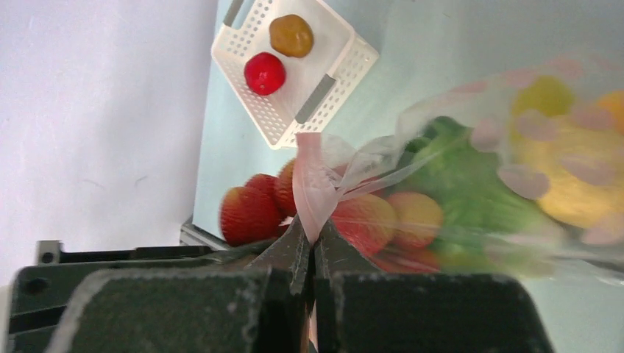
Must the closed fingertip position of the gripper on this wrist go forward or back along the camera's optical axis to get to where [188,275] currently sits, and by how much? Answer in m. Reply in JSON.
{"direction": "back", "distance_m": 0.115}

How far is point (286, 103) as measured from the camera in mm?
587

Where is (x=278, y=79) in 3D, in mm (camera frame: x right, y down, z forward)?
(-65, -176, 568)

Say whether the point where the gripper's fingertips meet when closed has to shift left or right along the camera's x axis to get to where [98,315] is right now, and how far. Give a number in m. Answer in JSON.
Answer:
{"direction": "left", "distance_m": 0.022}

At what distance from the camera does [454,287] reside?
3.4cm

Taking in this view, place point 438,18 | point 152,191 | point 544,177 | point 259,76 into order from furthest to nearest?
1. point 152,191
2. point 259,76
3. point 438,18
4. point 544,177

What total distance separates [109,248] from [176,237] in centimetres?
15.8

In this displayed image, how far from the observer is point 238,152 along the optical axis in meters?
0.693

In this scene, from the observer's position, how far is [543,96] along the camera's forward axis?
33.1 centimetres

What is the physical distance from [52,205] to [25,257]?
0.354 feet

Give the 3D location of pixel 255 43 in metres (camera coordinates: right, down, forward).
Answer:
(-0.120, -0.276, 0.645)

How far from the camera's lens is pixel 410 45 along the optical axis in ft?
1.437

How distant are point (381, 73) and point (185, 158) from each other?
1.862 feet

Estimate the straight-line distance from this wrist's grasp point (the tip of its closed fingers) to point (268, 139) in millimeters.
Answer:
365

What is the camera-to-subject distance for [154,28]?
0.708 metres

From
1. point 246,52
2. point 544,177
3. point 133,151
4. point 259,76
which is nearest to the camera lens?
point 544,177

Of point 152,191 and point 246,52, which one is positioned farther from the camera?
point 152,191

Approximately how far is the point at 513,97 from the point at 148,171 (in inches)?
29.29

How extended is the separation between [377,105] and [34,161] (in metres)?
0.641

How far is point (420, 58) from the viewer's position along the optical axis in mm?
427

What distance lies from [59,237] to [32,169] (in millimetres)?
147

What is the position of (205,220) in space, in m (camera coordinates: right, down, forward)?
(-0.266, 0.104, 0.773)

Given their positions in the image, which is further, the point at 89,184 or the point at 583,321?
the point at 89,184

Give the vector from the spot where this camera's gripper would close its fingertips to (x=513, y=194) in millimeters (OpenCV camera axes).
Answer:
(193, -1, 153)

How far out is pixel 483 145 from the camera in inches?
12.89

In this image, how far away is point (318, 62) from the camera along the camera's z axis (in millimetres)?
543

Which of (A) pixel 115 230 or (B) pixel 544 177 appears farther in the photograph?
(A) pixel 115 230
